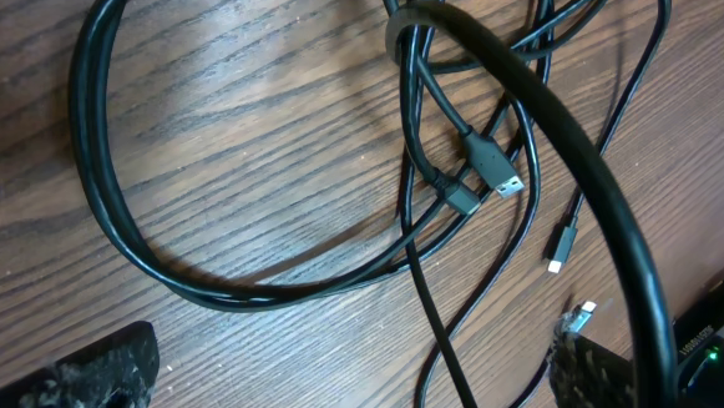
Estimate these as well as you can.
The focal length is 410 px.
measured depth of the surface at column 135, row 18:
0.11 m
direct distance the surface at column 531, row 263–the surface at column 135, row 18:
0.23 m
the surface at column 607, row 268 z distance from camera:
0.29 m
